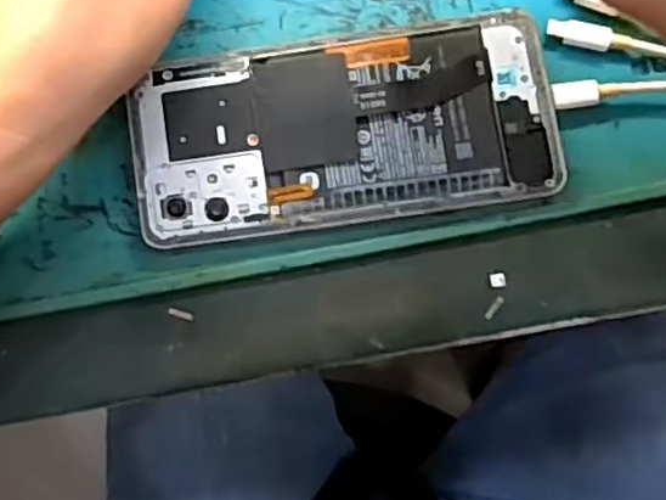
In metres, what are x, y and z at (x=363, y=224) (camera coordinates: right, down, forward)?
(0.011, -0.010, 0.294)

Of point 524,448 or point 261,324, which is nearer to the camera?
point 261,324

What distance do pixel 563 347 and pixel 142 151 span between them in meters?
0.403

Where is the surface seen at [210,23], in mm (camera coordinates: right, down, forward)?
(-50, -93, 302)

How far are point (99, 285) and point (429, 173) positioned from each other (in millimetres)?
136

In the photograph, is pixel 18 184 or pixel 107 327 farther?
pixel 107 327

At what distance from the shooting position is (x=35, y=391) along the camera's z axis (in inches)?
11.48

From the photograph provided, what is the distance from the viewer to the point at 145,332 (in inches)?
11.52

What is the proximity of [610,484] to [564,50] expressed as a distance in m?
0.345

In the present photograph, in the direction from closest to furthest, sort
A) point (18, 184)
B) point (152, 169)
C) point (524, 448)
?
point (18, 184) → point (152, 169) → point (524, 448)

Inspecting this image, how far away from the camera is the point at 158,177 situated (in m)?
0.287

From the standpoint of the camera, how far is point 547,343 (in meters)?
0.596

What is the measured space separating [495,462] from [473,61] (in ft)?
1.172

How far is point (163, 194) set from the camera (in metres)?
0.286

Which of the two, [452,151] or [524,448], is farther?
[524,448]

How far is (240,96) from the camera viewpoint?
0.292 meters

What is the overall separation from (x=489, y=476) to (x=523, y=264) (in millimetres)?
309

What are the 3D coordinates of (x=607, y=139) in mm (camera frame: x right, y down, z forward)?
(105, -44, 308)

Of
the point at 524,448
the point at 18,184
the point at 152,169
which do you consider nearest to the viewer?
the point at 18,184

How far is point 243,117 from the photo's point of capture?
0.292 metres

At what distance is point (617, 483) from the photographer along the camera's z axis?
0.545 m

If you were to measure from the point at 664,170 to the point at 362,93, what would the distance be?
12.0cm

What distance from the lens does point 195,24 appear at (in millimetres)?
301
